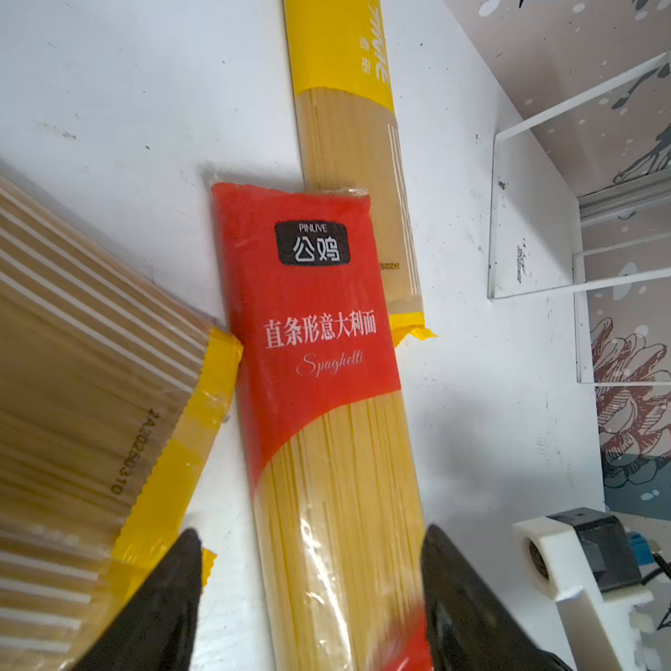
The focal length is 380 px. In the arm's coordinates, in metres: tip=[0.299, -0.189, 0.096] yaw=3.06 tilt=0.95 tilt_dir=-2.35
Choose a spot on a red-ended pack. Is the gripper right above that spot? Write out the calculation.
Red-ended pack: pixel (332, 473)
Spot straight below the gripper: (197, 504)
Offset right in the picture ≈ 0.066 m
Offset up in the picture ≈ 0.003 m
Picture right, in the arm's axes = (cos(yaw), sin(yaw)) = (cos(3.06), sin(3.06)) = (-0.997, 0.082)
Picture up, in the arm's axes = (-sin(yaw), cos(yaw)) = (-0.082, -0.997)
Move = offset right · picture right + offset up · picture up = 0.066 · (-0.997, 0.082) + 0.003 · (-0.082, -0.997) = (-0.066, 0.002) m
Goal = tip + move = (0.299, -0.189) + (-0.066, 0.002) = (0.233, -0.187) m
Distance to move = √((-0.066)² + 0.002²) = 0.066 m
Lined up (within 0.02 m)? 0.066 ≥ 0.02, so no
